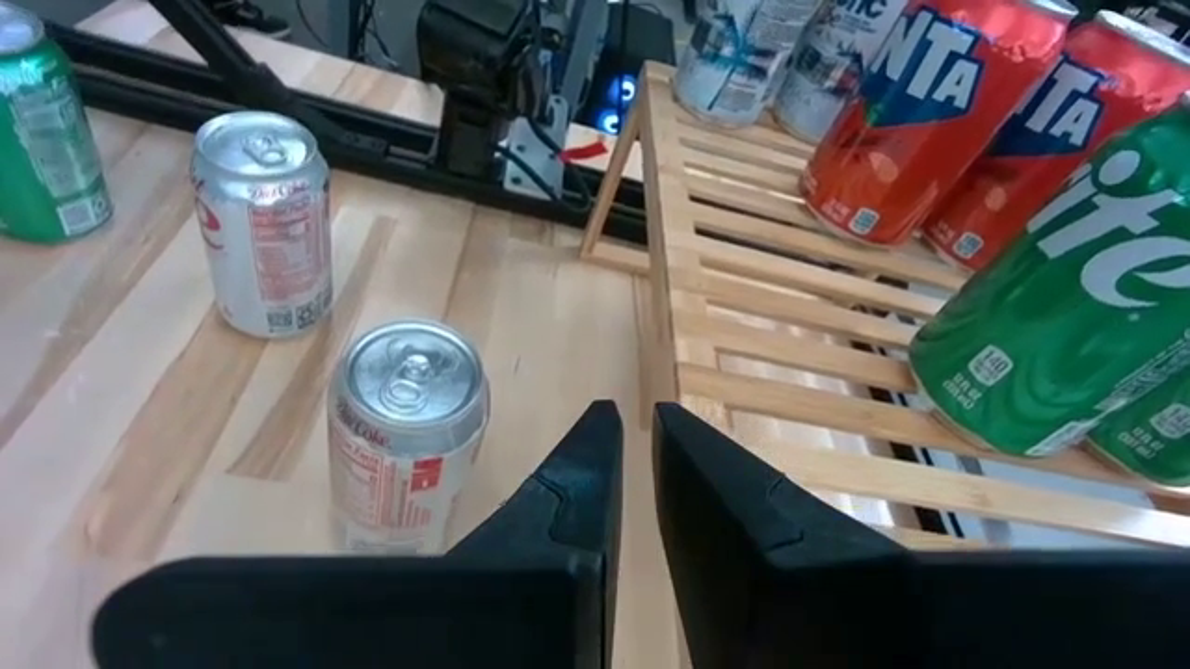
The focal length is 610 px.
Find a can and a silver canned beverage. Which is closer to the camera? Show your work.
Can: at (406, 402), depth ~ 22.9 cm
Silver canned beverage: at (733, 62), depth ~ 33.6 cm
Comparison: 22.9 < 33.6
Closer: can
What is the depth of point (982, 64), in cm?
23.9
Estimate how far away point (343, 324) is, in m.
0.39
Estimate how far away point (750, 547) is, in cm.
6.0
